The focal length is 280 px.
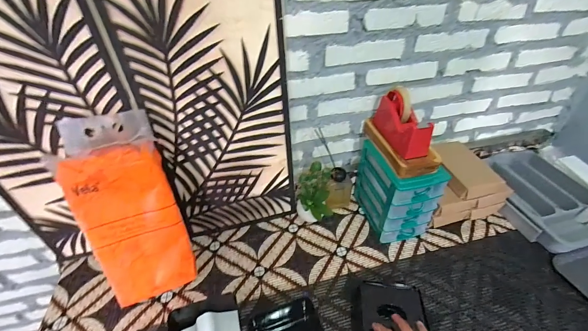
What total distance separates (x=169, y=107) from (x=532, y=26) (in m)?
0.871

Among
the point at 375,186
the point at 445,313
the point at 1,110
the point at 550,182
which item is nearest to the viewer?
the point at 1,110

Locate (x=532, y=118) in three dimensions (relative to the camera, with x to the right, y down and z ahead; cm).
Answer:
(77.8, -15.2, 89.0)

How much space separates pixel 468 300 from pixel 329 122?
516 millimetres

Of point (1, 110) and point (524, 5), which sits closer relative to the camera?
point (1, 110)

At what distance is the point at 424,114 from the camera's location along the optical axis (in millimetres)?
773

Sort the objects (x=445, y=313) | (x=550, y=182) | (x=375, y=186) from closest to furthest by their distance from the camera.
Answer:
(x=445, y=313), (x=375, y=186), (x=550, y=182)

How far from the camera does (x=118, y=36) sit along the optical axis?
0.474m

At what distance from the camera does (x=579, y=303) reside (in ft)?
1.883

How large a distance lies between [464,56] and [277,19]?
1.584 feet

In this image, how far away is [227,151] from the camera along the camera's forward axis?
0.648 m

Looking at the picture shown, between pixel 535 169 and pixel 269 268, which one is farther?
pixel 535 169

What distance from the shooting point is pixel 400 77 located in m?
0.685

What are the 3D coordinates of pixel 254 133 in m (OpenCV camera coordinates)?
(-0.090, -0.074, 0.647)

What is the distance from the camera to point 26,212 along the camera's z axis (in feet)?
1.988

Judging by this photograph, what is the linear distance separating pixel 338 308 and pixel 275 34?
58.1 cm

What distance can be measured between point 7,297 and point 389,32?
49.81 inches

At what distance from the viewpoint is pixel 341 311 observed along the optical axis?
595mm

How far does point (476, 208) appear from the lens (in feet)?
2.384

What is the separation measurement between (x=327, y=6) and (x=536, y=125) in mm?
843

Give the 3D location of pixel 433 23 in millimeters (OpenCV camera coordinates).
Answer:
(312, -318, 617)

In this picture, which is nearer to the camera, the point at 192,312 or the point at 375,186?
the point at 192,312

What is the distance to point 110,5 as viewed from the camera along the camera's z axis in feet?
1.462
